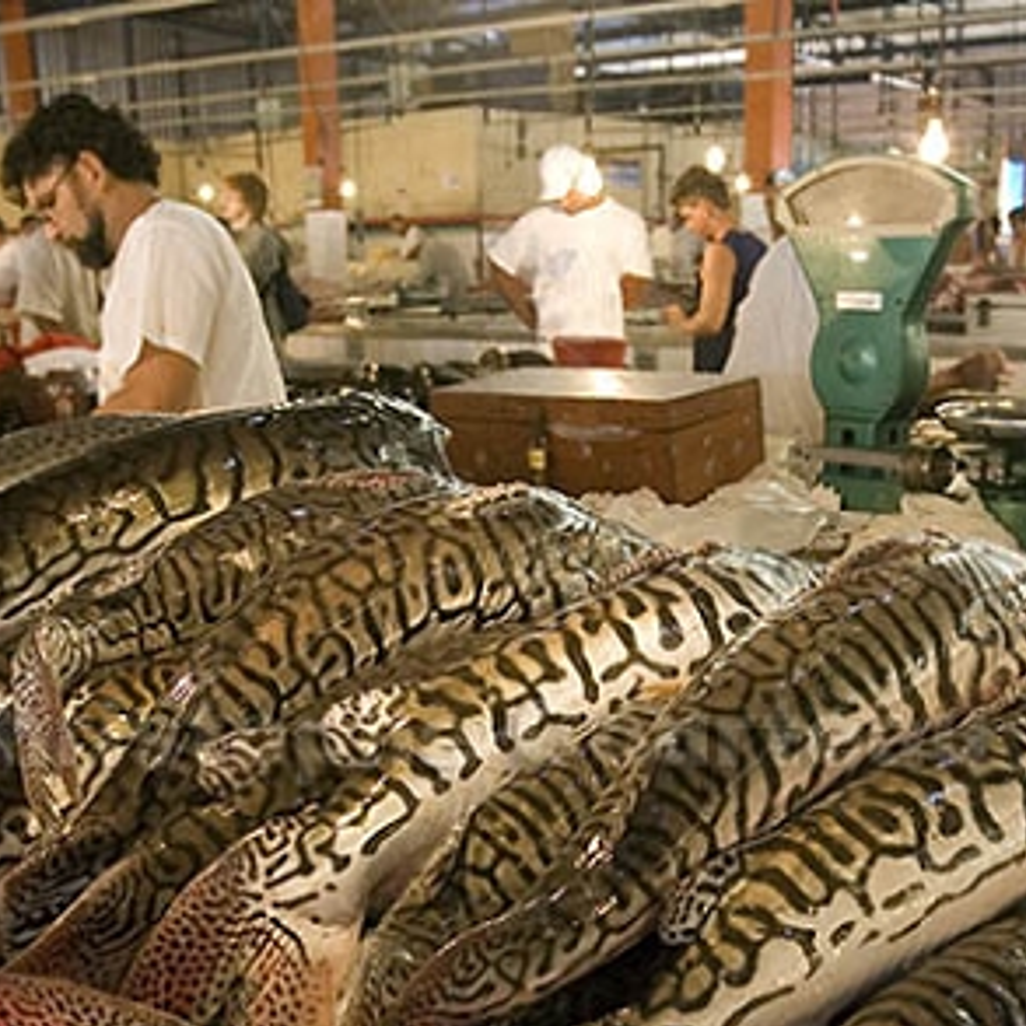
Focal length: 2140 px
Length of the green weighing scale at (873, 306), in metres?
0.63
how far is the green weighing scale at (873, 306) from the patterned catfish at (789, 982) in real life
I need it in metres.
2.29
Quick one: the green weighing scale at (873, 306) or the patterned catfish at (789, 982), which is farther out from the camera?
green weighing scale
